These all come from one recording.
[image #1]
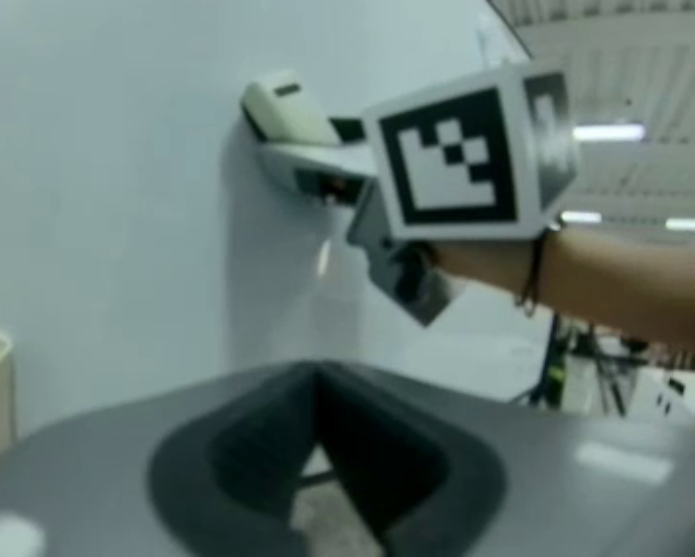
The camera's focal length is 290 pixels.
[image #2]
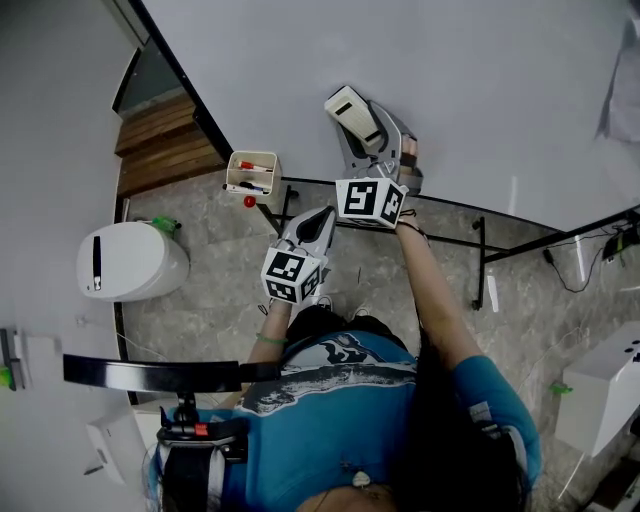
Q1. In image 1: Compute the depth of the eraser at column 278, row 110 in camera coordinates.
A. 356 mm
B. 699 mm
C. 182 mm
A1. C

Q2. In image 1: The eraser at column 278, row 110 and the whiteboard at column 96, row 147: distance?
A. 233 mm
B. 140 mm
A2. B

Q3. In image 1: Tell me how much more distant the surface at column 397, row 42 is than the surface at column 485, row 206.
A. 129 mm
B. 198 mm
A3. B

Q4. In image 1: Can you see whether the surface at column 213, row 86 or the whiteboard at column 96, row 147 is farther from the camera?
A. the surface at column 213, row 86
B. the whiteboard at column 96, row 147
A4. A

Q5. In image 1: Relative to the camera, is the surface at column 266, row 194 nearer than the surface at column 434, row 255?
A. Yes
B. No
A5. B

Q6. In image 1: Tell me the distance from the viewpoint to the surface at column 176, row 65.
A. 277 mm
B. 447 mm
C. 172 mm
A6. C

